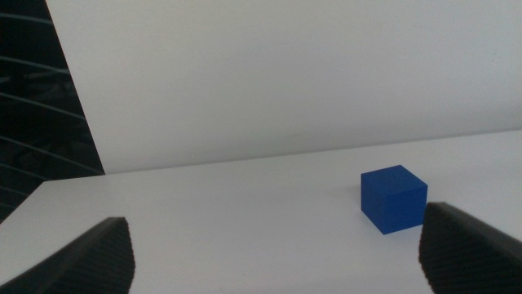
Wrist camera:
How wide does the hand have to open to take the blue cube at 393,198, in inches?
Around 3.0 in
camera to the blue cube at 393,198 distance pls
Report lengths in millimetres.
Around 386 mm
